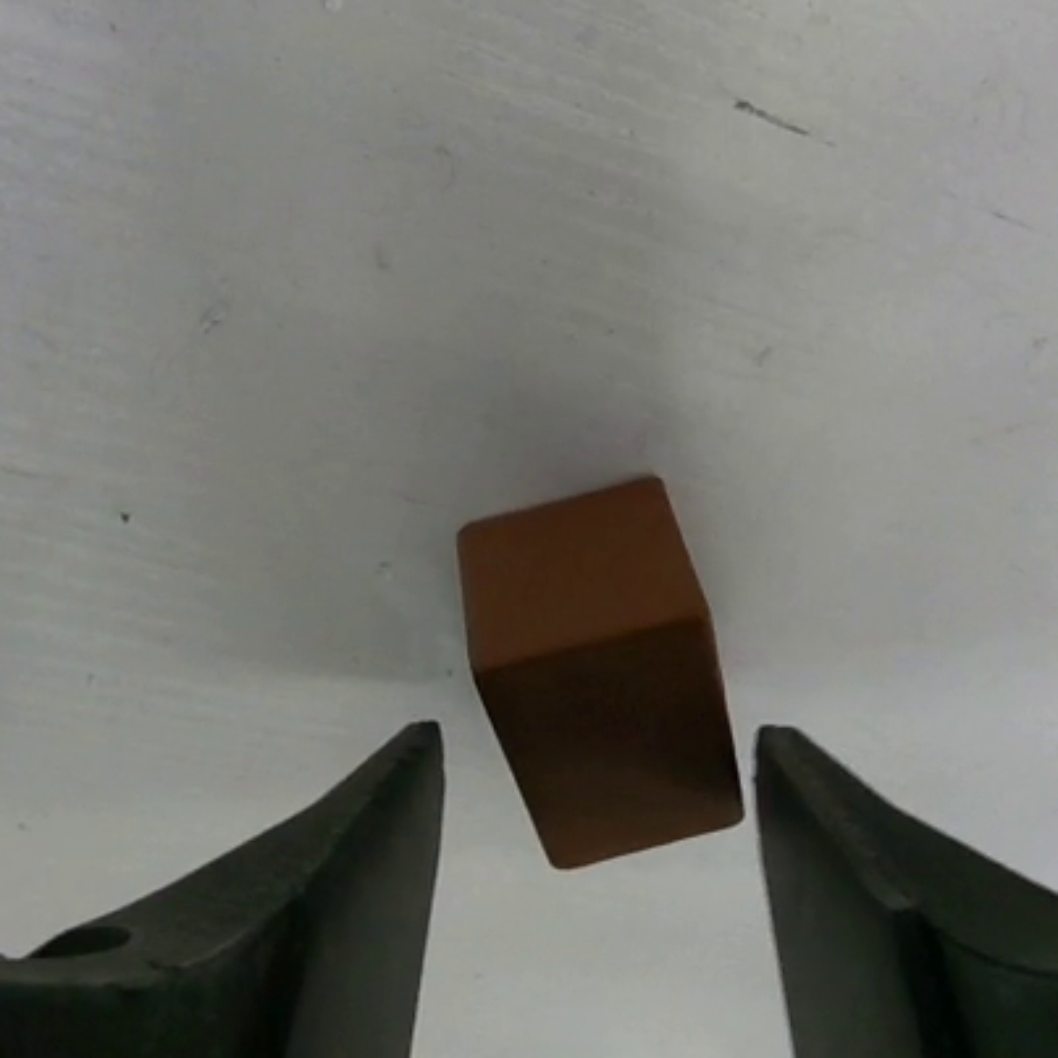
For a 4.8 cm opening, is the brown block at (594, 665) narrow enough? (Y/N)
Y.
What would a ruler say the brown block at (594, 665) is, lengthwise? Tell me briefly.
Roughly 5 cm at its longest.
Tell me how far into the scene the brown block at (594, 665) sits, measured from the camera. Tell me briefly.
It's roughly 12 cm from the lens.
